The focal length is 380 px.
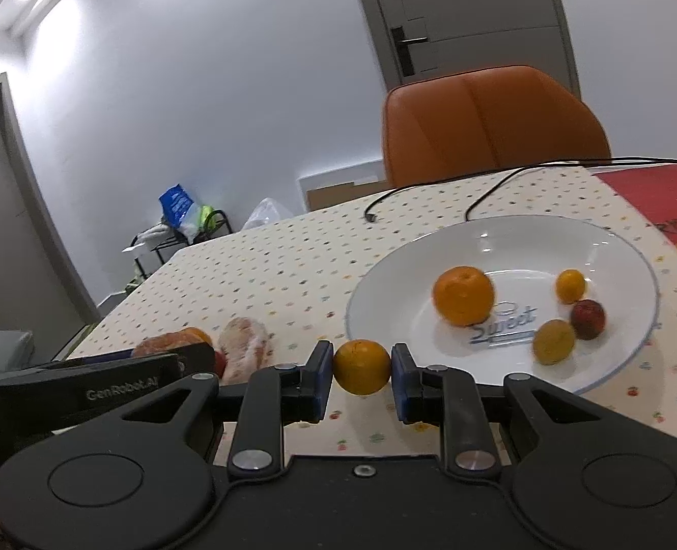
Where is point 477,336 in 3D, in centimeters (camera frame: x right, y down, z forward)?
(9.2, 4.2, 24.0)

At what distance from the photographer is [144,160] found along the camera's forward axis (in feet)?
6.36

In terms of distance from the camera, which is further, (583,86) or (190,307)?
(583,86)

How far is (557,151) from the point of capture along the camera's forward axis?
624mm

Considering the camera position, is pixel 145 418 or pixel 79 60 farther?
pixel 79 60

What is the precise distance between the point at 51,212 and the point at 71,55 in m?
1.10

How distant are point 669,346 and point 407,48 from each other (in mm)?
1621

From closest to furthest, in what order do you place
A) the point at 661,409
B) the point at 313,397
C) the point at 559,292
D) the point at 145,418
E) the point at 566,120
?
1. the point at 145,418
2. the point at 313,397
3. the point at 661,409
4. the point at 559,292
5. the point at 566,120

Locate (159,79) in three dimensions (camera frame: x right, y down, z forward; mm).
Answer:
(-985, -1033, 1680)

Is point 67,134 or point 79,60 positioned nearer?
point 79,60

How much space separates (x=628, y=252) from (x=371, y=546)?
0.847 ft

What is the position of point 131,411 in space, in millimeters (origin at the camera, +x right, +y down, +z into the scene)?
(-46, 31, 72)

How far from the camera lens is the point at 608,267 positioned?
0.22 meters

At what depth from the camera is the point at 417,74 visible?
4.819ft

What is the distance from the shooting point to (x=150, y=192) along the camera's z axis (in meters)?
2.04

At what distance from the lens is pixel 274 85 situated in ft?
5.31

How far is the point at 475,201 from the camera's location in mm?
451

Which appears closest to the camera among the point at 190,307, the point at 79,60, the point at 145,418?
the point at 145,418

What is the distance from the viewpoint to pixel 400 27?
54.05 inches

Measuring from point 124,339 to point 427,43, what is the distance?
62.55 inches

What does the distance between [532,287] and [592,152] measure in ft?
1.76

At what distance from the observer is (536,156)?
2.107 ft

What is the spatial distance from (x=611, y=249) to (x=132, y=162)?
234.7 centimetres
